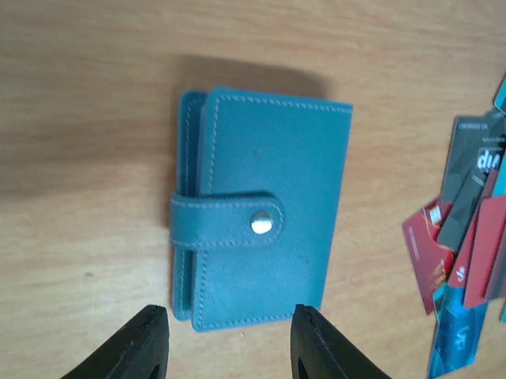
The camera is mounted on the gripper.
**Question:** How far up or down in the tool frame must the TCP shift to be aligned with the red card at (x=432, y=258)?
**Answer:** down: 0.060 meters

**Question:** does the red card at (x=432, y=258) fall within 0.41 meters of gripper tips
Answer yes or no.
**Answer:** yes

